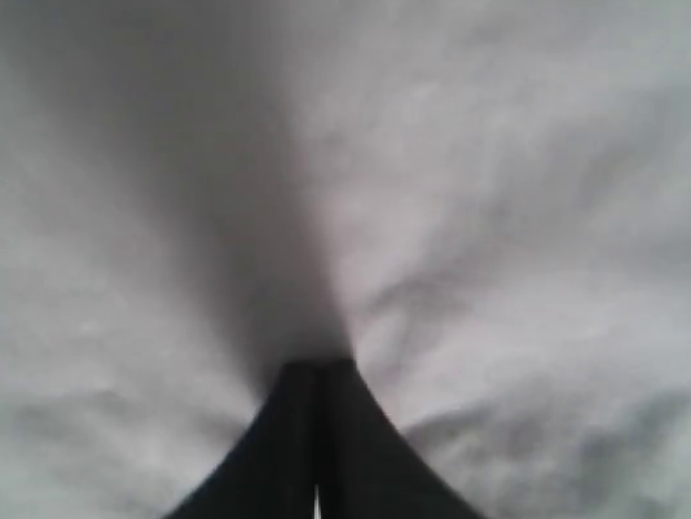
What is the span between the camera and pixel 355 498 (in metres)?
0.075

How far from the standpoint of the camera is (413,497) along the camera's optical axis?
75 millimetres

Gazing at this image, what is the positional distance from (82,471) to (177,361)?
34mm

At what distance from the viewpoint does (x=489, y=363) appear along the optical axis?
0.123m

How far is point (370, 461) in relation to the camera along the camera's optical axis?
8.3 centimetres

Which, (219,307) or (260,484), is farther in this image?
(219,307)

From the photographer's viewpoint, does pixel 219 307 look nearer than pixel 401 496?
No

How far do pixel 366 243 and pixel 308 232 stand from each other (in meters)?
0.010

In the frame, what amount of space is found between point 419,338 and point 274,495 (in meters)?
0.050

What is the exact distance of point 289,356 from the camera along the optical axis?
117 mm

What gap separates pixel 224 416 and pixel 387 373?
0.032 meters

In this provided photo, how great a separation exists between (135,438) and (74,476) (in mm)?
17

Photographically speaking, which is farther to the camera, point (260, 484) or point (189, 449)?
point (189, 449)

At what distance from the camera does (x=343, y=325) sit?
114 millimetres

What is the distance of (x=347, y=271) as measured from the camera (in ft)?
0.361

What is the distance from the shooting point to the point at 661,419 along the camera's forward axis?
0.131 metres

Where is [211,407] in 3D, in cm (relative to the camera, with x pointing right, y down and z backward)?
(-2.5, 2.8, -12.1)

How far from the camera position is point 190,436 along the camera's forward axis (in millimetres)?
123

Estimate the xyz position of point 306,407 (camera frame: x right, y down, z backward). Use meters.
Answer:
(-0.006, 0.022, -0.098)

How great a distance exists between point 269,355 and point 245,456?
3.3cm

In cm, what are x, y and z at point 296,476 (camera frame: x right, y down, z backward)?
(-0.6, 2.7, -8.0)
